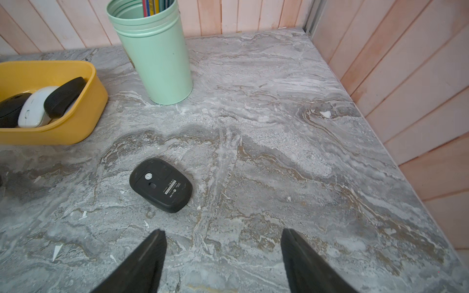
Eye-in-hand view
[request] How far should I advance the hand so its fingertips are level with the black mouse near (x=157, y=180)? Tell me briefly.
[reply] Around 14.1 cm forward.
[request] From the fingertips, how far forward (along the gripper axis) is the mint-green pen cup near (x=152, y=36)? Tell me briefly.
[reply] 23.7 cm forward.
[request] If the gripper were to line up with the black mouse near (x=157, y=180), would it shift left or right? Tell me briefly.
[reply] Left.
[request] Relative to the gripper, how far over to the left or right is the mint-green pen cup near (x=152, y=36)? Tell me briefly.
[reply] Just about 11.6 cm left.
